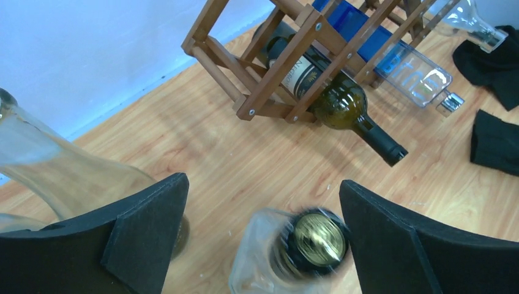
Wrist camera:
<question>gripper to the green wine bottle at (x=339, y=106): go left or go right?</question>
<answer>That's right.</answer>
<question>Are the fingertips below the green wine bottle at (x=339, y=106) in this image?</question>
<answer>Yes.</answer>
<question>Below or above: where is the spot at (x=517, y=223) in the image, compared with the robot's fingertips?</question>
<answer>In the image, the spot at (x=517, y=223) is below the robot's fingertips.</answer>
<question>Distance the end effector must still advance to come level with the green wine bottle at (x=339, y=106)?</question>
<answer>Approx. 0.201 metres.</answer>
